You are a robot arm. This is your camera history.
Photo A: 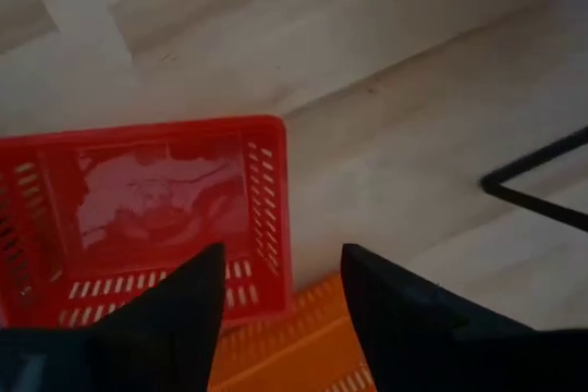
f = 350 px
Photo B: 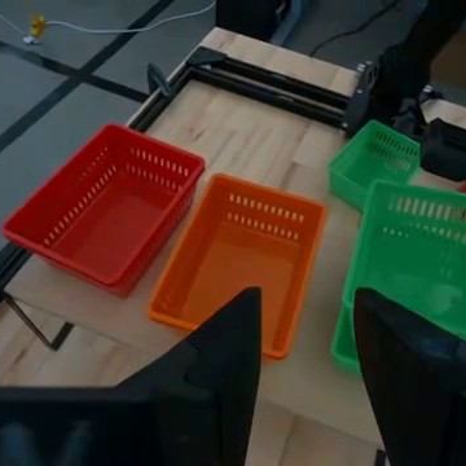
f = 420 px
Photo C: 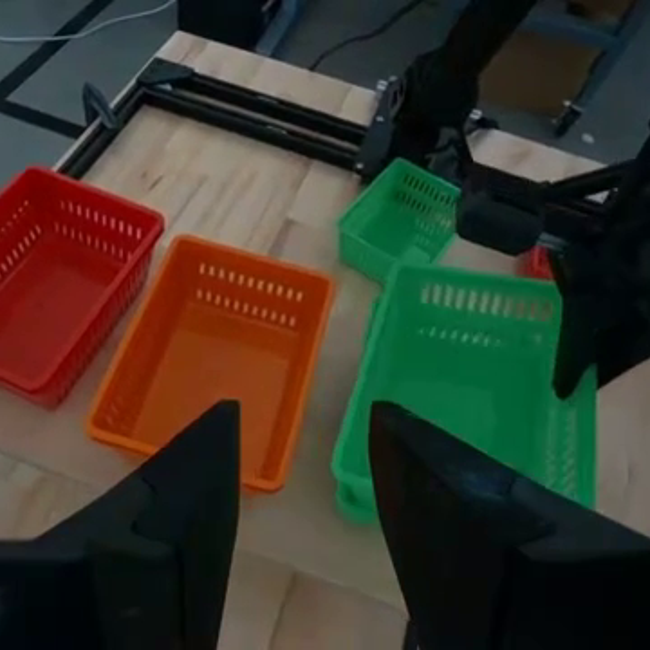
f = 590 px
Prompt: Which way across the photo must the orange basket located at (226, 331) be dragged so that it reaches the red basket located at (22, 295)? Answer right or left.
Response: left

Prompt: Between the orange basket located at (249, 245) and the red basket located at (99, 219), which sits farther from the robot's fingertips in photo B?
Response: red basket

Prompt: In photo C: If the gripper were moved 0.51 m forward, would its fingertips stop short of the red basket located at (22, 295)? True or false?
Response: False

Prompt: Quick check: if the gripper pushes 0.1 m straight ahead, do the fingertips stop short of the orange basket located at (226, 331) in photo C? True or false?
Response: True

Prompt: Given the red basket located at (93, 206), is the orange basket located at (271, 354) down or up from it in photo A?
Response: down

